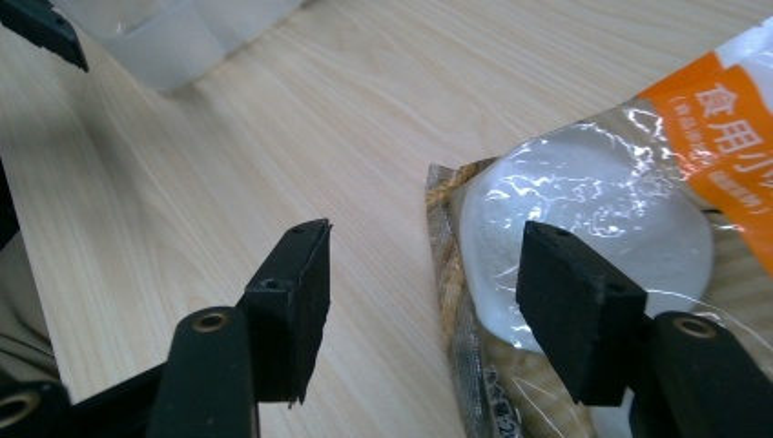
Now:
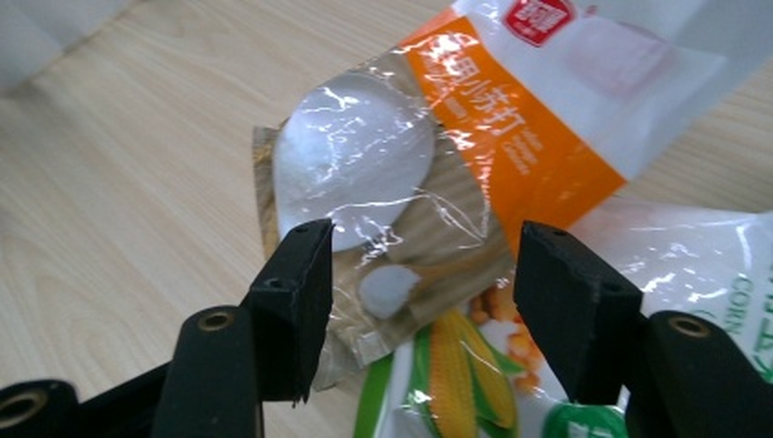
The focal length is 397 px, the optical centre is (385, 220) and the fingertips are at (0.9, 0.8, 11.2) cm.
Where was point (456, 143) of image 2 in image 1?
[749, 242]
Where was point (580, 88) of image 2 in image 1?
out of view
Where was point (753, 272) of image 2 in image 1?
out of view
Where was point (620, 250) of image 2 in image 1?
out of view
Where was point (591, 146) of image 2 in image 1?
out of view
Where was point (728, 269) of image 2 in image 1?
out of view
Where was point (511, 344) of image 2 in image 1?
out of view
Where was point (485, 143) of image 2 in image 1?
out of view
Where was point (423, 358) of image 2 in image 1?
out of view
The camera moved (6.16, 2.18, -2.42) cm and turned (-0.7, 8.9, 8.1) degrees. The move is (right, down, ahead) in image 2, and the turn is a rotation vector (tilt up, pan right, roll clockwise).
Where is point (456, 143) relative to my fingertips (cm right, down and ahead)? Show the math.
Match in image 1: (749, 242)
Lens distortion: small
Corrected for the turn = (749, 242) rotated by (0.7, -8.9, -8.1) degrees = (648, 193)
Disparity in x = 648 − 456 = 192 px
Pixels from centre = 648 − 385 = 263 px
Depth = (focal length × move right − pixels from centre × move ahead) / disparity = (397 × 6.16 − 263 × (-2.42)) / 192 = (2445.52 − (-636.46)) / 192 = 3081.98 / 192 = 16.1 cm
Right of the camera = (x − centre x) × depth / focal length = (456 − 385) × 16.1 / 397 = 2.9 cm
Down from the camera = (y − centre y) × depth / focal length = (143 − 220) × 16.1 / 397 = -3.1 cm
Offset = (right, down, depth) − fingertips = (2.9, -3.1, 16.1) − (0.9, 0.8, 11.2) = (2.0, -3.9, 4.9) cm
Between the fingers? no
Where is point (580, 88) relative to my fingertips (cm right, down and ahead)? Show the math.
Match in image 1: out of view, so can't triangulate
Depth by eye ≈ 14.0 cm
Right of the camera = (x − centre x) × depth / focal length = (580 − 385) × 14.0 / 397 = 6.9 cm
Down from the camera = (y − centre y) × depth / focal length = (88 − 220) × 14.0 / 397 = -4.7 cm
Offset = (right, down, depth) − fingertips = (6.9, -4.7, 14.0) − (0.9, 0.8, 11.2) = (6.0, -5.5, 2.8) cm
Between the fingers? no
